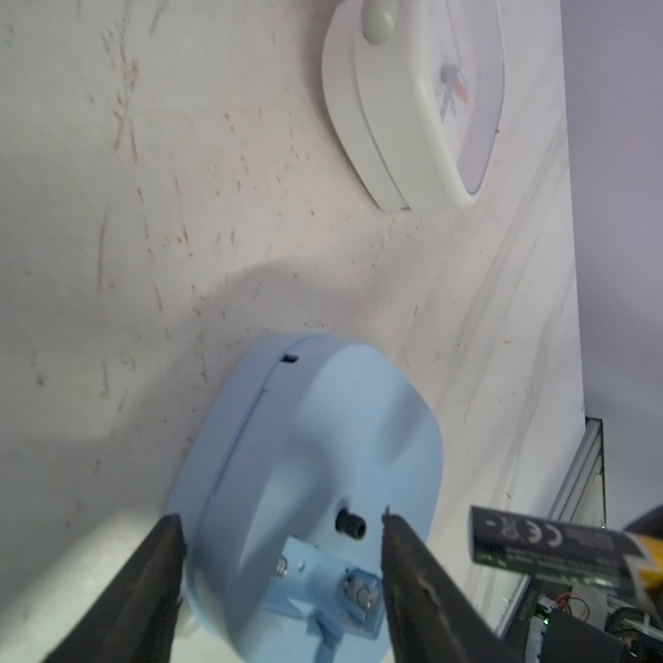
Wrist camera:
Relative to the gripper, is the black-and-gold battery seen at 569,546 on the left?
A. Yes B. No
B

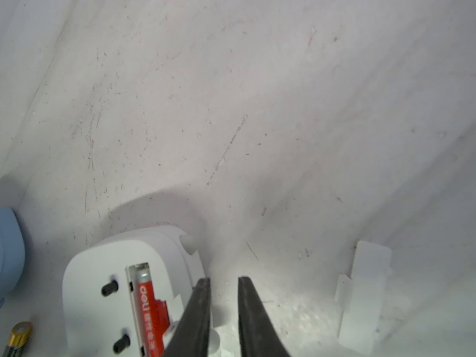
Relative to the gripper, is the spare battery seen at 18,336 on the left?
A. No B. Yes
B

